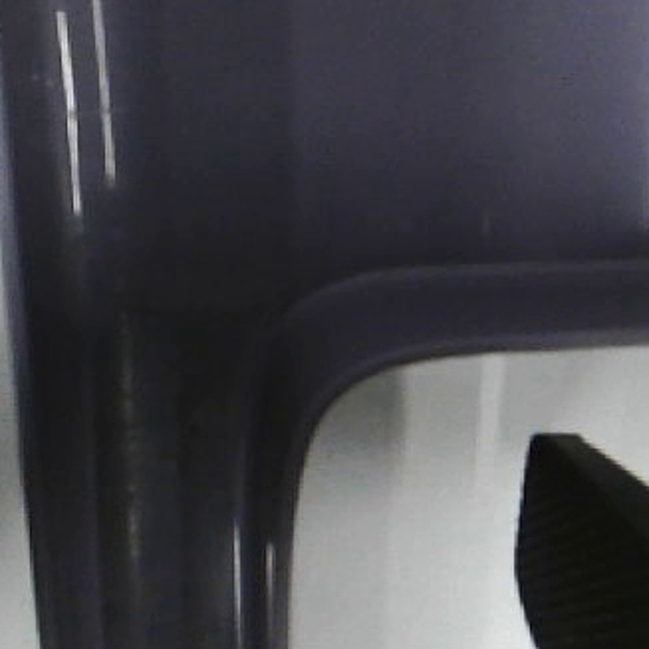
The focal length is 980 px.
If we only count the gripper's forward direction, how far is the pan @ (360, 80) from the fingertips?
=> 1.9 cm
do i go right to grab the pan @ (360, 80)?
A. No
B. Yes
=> B. Yes
